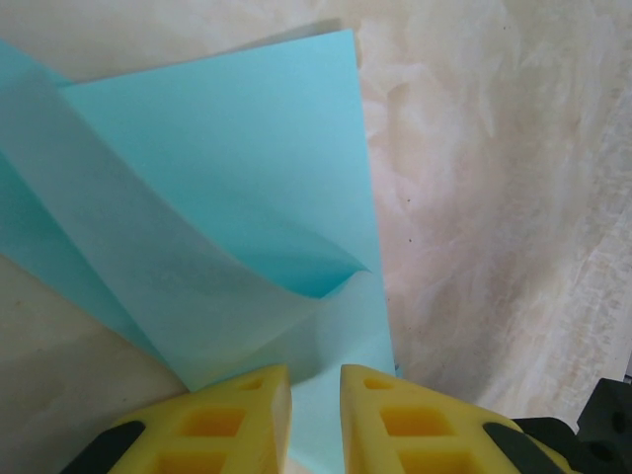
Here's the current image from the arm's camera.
| more distant: the paper at pixel (227, 177) or the surface at (383, 170) | The surface at (383, 170). |
| closest to lens, the surface at (228, 83) or the surface at (387, 133) | The surface at (228, 83). |
| the surface at (461, 298) z distance from camera | 5.7 inches. |
| the surface at (369, 214) distance from viewpoint | 3.9 inches. |
| sensor-to-surface at (443, 208) distance | 4.8 inches. |
